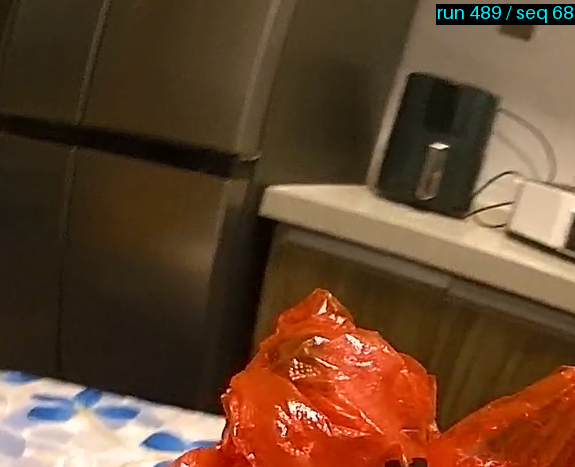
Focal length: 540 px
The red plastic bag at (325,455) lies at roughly 121 mm from the camera.
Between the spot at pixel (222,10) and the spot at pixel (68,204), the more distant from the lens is the spot at pixel (68,204).
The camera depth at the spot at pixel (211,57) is 809 mm.
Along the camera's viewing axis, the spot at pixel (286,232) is 925 mm out.
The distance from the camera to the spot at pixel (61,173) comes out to 973 mm.
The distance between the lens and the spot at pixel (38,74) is 997 mm.
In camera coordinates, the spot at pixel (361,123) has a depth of 1243 mm.
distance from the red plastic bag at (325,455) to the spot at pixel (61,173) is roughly 983 mm
